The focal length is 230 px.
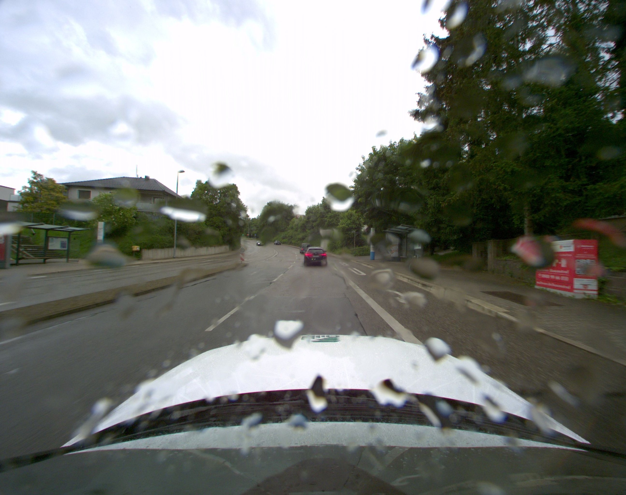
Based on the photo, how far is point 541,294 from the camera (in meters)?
6.77

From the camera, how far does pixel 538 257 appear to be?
313 inches

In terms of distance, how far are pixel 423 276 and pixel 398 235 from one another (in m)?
12.5

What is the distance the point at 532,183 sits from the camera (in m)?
8.94

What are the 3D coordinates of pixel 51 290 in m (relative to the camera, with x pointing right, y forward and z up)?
(-9.98, 8.80, -1.65)

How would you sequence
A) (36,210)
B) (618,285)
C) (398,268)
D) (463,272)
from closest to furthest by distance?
(618,285)
(463,272)
(398,268)
(36,210)

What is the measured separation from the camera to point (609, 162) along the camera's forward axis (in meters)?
8.32

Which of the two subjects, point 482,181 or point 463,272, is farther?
point 463,272

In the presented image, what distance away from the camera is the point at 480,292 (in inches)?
284

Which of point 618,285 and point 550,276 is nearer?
point 618,285

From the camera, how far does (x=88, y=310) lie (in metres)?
5.62

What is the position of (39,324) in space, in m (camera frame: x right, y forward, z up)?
(-5.50, 4.63, -1.52)

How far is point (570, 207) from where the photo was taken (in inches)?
363

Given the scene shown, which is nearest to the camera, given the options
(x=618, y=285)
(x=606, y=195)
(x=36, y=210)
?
(x=618, y=285)

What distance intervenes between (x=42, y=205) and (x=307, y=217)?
56.1 metres

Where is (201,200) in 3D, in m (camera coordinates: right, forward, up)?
(-19.46, 39.29, 7.59)

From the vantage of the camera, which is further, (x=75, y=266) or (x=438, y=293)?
(x=75, y=266)

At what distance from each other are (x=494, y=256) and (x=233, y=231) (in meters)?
40.4

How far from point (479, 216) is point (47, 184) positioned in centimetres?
5062

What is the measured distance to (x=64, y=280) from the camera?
11.2 m

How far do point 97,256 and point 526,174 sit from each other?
3254cm

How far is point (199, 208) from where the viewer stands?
129ft

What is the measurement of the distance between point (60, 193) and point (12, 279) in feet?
97.6
